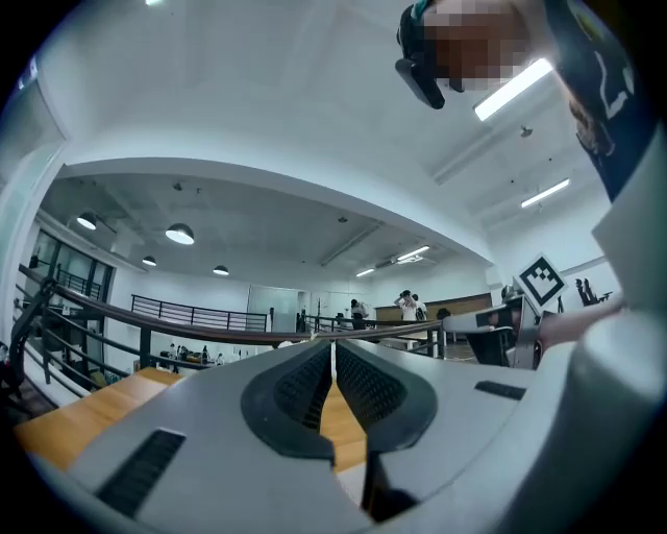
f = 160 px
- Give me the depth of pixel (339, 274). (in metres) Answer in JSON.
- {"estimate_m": 7.533}
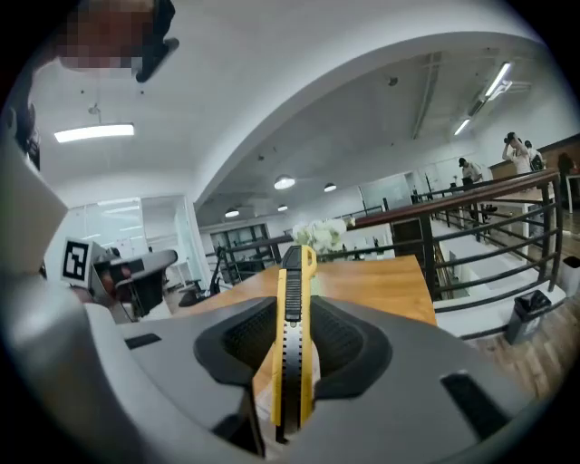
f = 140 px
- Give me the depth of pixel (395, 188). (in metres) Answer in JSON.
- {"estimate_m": 6.031}
